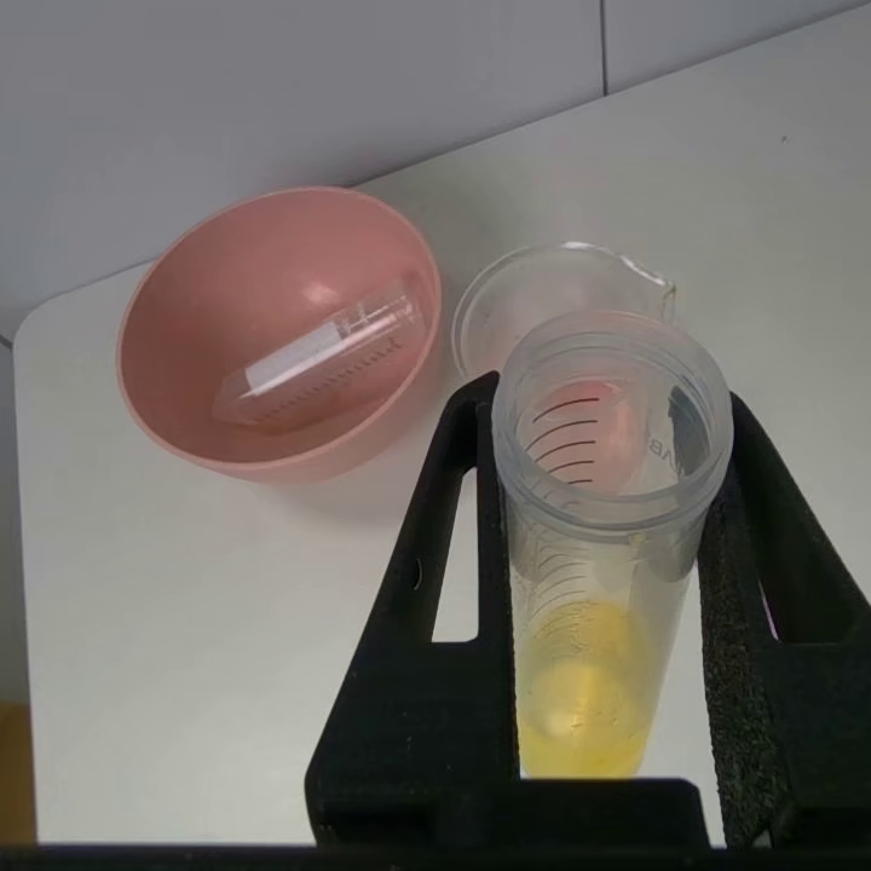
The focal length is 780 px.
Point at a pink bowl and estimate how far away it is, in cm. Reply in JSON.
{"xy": [304, 246], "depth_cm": 40.0}
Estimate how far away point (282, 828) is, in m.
0.33
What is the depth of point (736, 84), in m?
0.47
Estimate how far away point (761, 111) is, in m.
0.46
